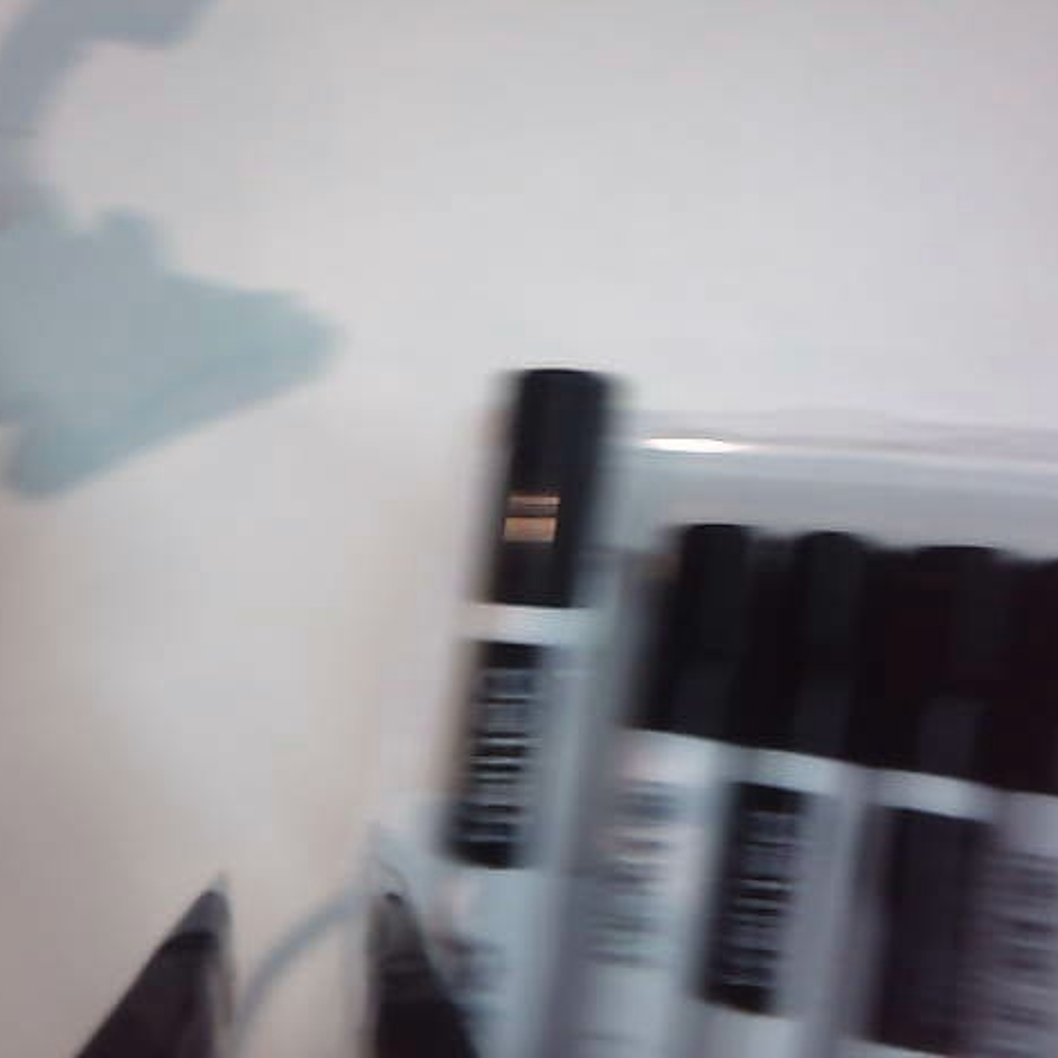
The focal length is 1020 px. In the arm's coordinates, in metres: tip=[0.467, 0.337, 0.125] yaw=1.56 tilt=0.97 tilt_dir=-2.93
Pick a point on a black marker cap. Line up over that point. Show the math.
Black marker cap: pixel (557, 415)
Where the gripper would land: (450, 920)
Offset right in the picture ≈ 0.019 m
Offset up in the picture ≈ 0.072 m
Picture right, in the arm's axes = (cos(yaw), sin(yaw)) = (cos(1.56), sin(1.56)) = (0.011, 1.000)
Picture up, in the arm's axes = (-sin(yaw), cos(yaw)) = (-1.000, 0.011)
Move = offset right × picture right + offset up × picture up = 0.019 × (0.011, 1.000) + 0.072 × (-1.000, 0.011) = (-0.072, 0.020) m
New position = tip + move = (0.467, 0.337) + (-0.072, 0.020) = (0.395, 0.357) m
Distance to move = √((-0.072)² + 0.020²) = 0.075 m
Lined up before moving (within 0.02 m)? 0.075 ≥ 0.02, so no
